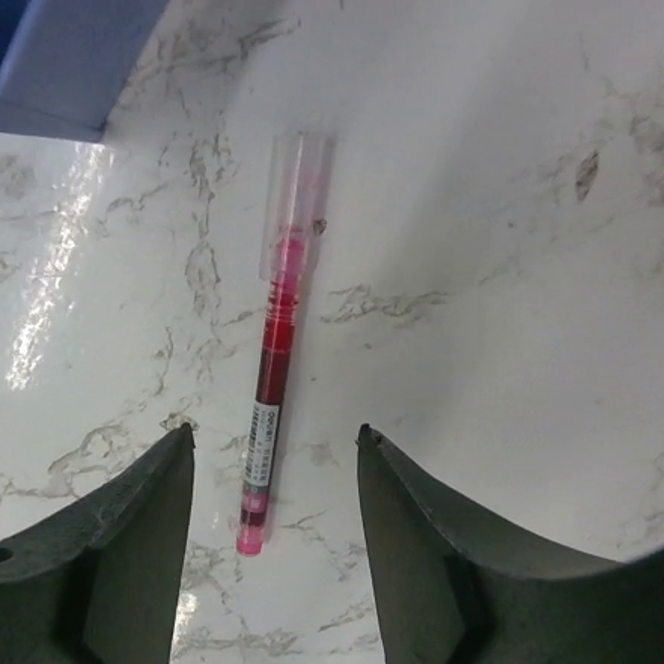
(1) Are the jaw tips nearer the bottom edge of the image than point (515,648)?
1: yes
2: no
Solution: 2
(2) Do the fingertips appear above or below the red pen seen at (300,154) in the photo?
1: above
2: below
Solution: 2
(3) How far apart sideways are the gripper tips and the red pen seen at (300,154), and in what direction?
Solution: Right 8 mm
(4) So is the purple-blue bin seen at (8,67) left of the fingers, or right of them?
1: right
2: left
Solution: 2
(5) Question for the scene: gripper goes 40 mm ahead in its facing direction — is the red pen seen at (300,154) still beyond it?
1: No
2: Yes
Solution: 2
